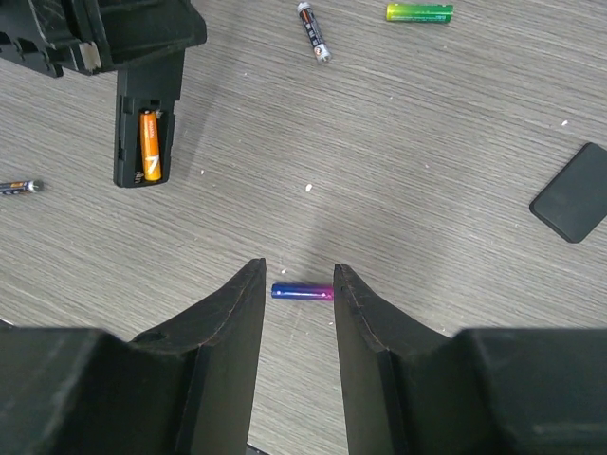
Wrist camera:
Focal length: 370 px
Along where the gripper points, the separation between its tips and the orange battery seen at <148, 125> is 103 millimetres.
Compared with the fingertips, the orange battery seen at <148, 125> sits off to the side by 90 millimetres to the left.
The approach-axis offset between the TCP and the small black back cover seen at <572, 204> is 80 millimetres.
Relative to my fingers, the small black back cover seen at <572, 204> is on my right.
